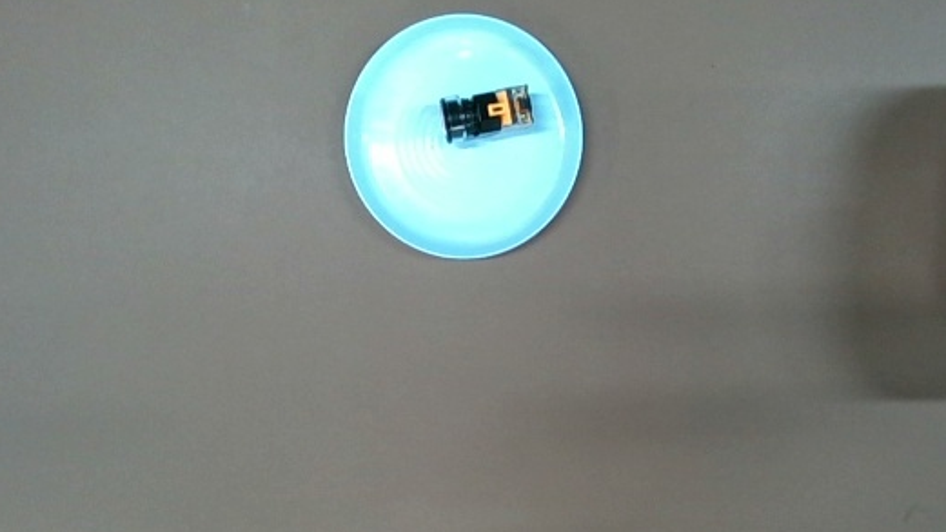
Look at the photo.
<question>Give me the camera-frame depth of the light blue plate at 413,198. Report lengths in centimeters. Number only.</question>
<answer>56.7</answer>
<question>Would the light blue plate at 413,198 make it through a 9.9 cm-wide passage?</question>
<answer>No.</answer>
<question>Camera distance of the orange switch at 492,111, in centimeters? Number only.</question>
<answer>52.4</answer>
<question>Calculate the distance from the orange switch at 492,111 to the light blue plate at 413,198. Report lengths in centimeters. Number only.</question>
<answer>9.7</answer>
